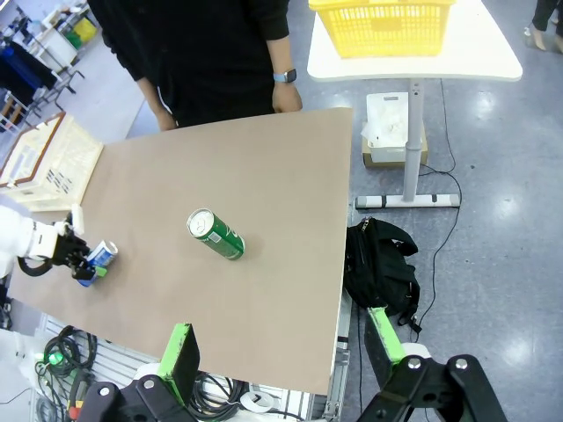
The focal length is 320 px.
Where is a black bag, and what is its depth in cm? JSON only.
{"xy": [379, 268], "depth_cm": 104.4}
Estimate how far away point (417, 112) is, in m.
0.935
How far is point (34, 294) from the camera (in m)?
0.795
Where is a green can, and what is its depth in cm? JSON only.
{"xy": [216, 236], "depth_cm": 52.7}
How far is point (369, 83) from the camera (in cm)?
191.0
